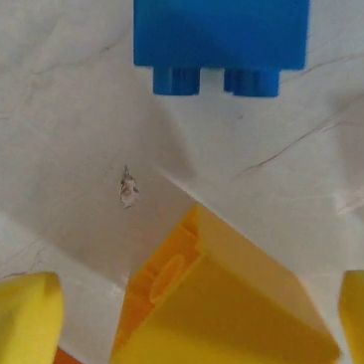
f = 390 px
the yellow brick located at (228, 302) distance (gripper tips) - 0.016 m
